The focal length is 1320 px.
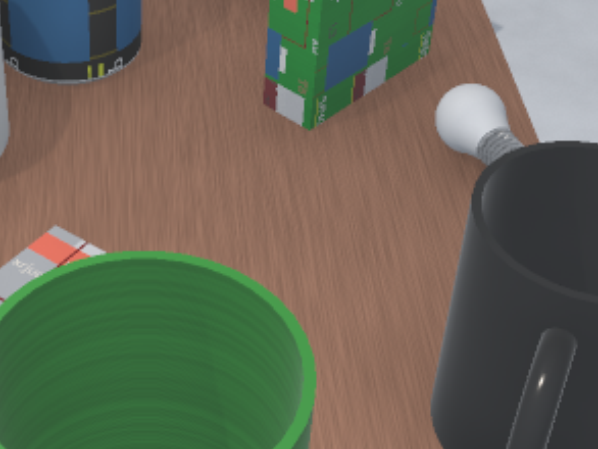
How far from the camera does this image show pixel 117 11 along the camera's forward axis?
567mm

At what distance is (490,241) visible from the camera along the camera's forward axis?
38.5cm

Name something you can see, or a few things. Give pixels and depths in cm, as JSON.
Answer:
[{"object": "bulb", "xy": [474, 123], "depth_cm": 54.4}, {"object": "box", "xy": [352, 11], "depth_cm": 54.8}]

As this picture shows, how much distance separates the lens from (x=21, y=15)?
560mm

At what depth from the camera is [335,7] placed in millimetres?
537

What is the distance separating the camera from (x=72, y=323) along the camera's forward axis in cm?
34.2

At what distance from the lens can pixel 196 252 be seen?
0.508 meters

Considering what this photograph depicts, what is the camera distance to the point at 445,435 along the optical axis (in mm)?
440
